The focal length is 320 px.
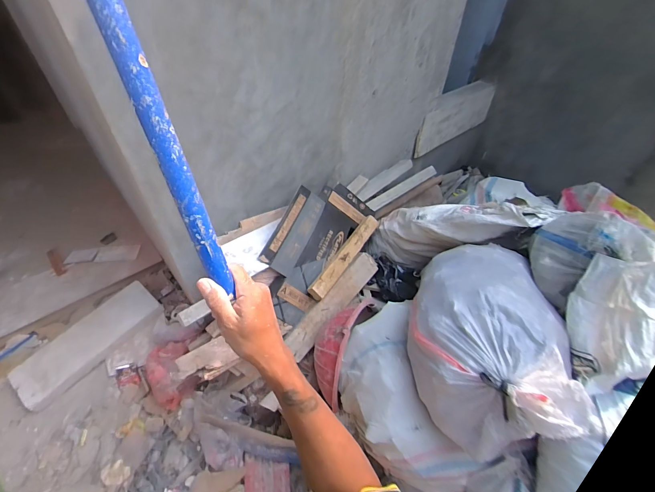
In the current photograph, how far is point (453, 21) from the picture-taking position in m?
1.53

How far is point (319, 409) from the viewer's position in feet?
1.31

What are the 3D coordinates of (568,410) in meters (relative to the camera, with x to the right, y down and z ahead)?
(0.477, 0.325, 0.637)

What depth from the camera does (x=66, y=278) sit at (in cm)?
162.7

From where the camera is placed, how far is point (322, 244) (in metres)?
1.30

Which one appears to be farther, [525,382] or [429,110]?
[429,110]

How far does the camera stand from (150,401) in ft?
4.51

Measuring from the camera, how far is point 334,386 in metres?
1.01

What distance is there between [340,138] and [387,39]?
1.383 ft

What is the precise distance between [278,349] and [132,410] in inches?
54.17

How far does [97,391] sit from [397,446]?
4.322 feet

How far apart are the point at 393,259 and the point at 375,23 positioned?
3.050 ft

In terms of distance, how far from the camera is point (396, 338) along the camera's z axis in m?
0.98

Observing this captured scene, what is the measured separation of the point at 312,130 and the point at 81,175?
1739mm

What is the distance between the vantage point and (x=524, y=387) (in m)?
0.66

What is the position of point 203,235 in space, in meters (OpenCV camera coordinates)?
(-0.130, -0.011, 0.339)

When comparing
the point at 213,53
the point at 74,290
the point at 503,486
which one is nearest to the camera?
the point at 503,486

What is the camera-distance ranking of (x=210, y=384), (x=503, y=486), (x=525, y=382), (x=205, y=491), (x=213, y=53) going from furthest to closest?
(x=210, y=384) → (x=205, y=491) → (x=213, y=53) → (x=503, y=486) → (x=525, y=382)

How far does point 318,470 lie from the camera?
39.3cm

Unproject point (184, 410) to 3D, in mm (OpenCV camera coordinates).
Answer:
(-617, 707, 1387)

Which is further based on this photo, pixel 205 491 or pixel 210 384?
pixel 210 384

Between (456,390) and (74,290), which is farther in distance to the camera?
(74,290)

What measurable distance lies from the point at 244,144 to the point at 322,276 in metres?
0.55
